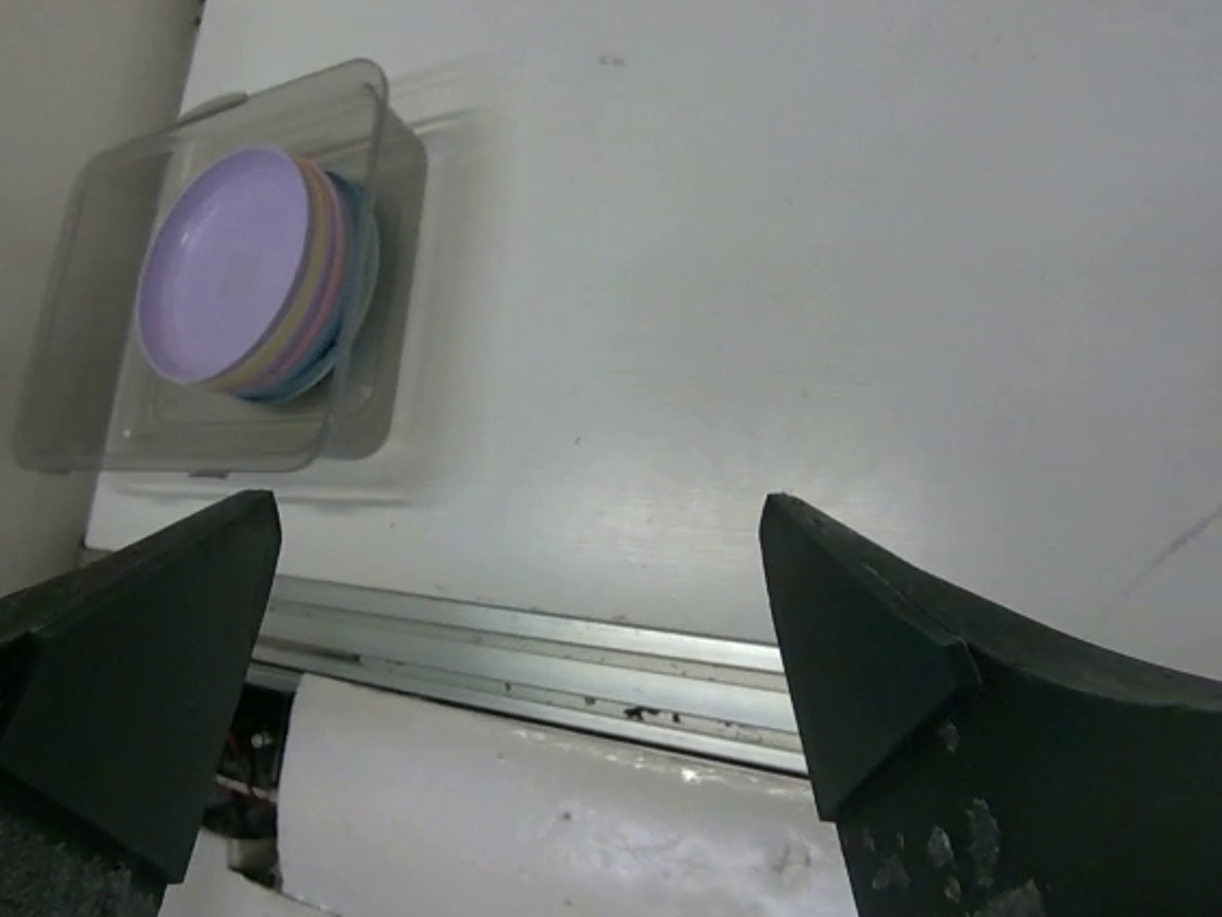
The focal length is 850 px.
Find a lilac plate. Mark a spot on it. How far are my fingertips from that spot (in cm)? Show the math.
Where the fingertips would meet: pixel (514, 517), depth: about 14.9 cm
Lilac plate: pixel (228, 256), depth: about 70.7 cm
Forward = object depth - fingertip depth = 70.7 - 14.9 = 55.8 cm
Right of the fingertips: about -26.0 cm
Down from the fingertips: about -14.5 cm
Distance = sqrt(forward^2 + right^2 + down^2) = sqrt(55.8^2 + (-26.0)^2 + (-14.5)^2) = 63.2 cm
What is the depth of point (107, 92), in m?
0.919
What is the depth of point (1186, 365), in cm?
37.8
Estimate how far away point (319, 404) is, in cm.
68.3
